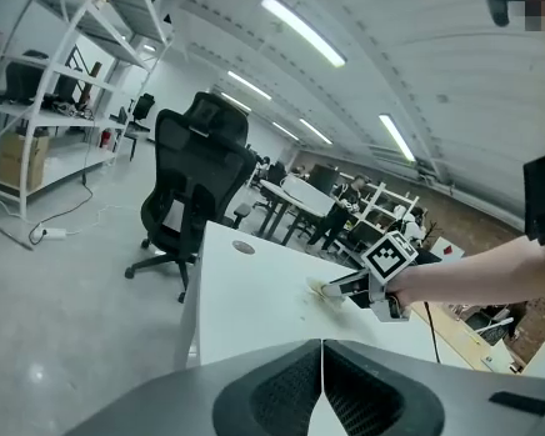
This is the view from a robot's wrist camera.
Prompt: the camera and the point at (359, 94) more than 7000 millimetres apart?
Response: no

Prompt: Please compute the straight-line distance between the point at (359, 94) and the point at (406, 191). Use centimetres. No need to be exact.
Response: Around 248 centimetres.

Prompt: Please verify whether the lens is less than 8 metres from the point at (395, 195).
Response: yes

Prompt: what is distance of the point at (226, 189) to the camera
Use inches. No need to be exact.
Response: 36 inches.

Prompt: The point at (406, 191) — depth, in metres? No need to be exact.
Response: Approximately 3.81 metres.

